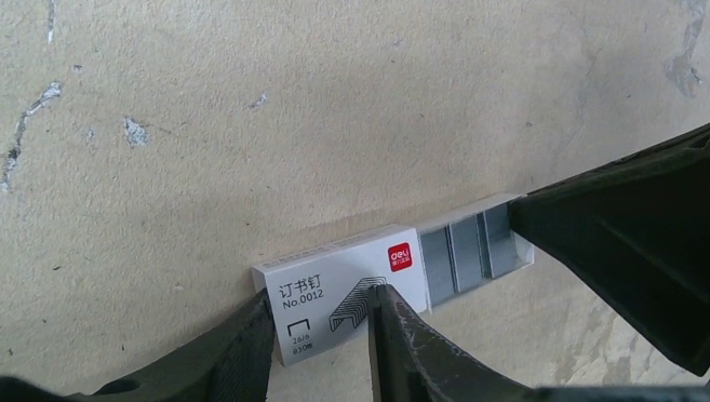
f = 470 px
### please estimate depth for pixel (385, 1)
About 0.161 m

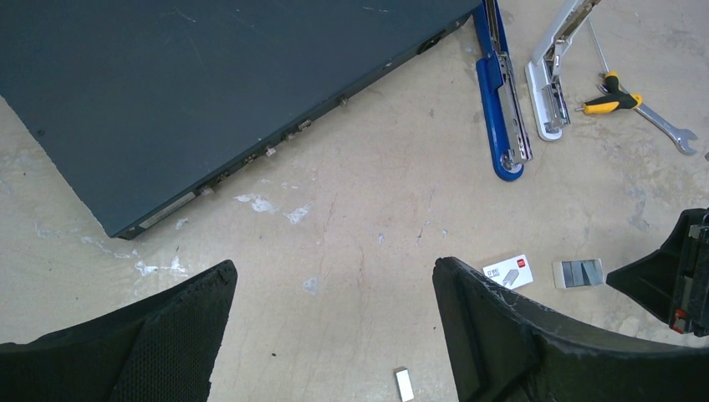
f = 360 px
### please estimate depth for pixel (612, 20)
About 0.510 m

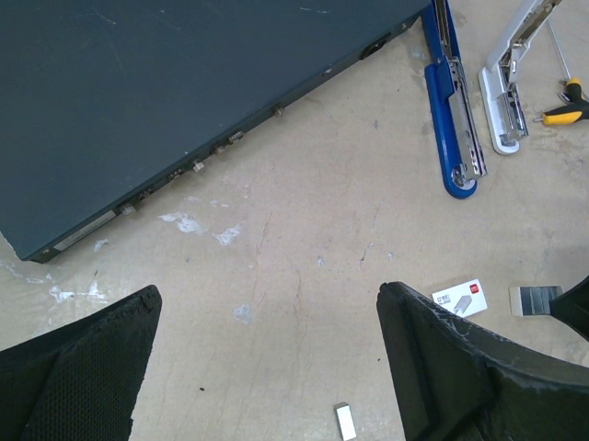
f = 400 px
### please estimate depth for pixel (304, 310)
About 0.356 m

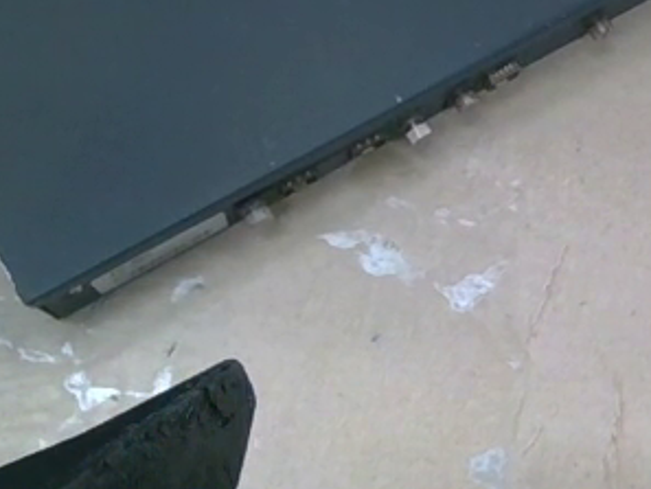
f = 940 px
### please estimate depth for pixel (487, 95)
About 0.395 m

